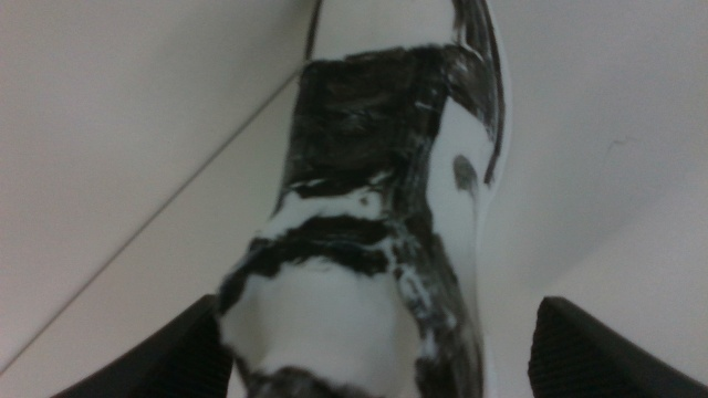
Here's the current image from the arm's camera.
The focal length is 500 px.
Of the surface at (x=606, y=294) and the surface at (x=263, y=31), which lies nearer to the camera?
The surface at (x=606, y=294)

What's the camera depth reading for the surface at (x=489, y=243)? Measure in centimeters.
~15.2 cm

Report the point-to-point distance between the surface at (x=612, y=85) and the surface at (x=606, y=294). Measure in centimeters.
~5.9 cm

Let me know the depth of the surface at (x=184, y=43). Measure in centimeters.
~14.4 cm

